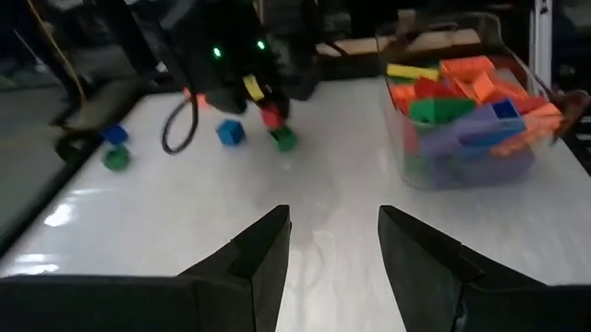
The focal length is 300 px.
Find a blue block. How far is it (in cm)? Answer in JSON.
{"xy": [229, 131], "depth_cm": 46.0}
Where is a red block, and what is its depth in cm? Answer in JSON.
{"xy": [270, 114], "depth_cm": 42.7}
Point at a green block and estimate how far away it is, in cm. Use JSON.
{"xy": [284, 138], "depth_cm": 44.2}
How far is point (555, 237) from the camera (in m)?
0.297
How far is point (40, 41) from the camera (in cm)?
237.5
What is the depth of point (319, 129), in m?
0.477
